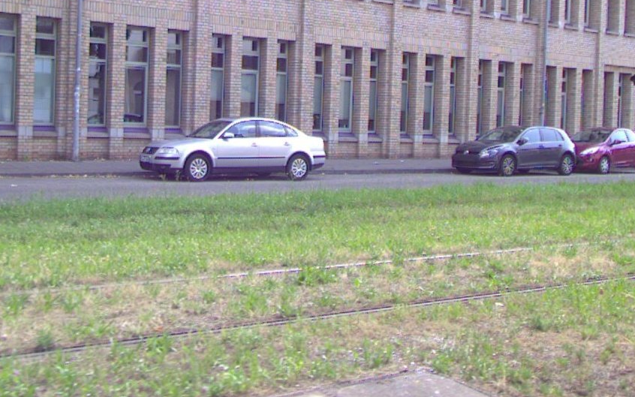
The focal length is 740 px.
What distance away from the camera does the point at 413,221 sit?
397 inches

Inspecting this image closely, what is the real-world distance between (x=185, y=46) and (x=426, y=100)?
10.1 meters

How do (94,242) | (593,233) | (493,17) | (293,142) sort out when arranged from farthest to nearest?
(493,17)
(293,142)
(593,233)
(94,242)

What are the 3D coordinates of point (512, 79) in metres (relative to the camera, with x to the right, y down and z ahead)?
(7.39, -4.41, 29.28)

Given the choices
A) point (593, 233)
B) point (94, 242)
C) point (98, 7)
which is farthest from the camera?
point (98, 7)

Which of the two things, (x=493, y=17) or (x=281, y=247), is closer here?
(x=281, y=247)

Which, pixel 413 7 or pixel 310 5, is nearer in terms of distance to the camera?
pixel 310 5

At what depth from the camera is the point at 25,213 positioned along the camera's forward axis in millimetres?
9156

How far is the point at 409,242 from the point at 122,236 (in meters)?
3.19

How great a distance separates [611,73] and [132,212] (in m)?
28.2

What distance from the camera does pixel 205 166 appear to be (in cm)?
1647

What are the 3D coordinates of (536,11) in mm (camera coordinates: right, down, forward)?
(8441, -7030, 29609)

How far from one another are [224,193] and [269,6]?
11568mm

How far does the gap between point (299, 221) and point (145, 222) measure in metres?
1.99

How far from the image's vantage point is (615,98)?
34.0 meters

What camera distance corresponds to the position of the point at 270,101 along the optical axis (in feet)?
74.4

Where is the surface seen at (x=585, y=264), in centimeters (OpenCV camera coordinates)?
(268, 62, 804)

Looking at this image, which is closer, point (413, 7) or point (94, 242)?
point (94, 242)

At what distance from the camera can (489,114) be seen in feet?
94.3

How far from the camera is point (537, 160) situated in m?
23.1

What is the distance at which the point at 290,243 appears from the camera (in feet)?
26.3

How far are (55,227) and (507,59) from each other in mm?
23954

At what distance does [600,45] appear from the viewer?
32.2 metres
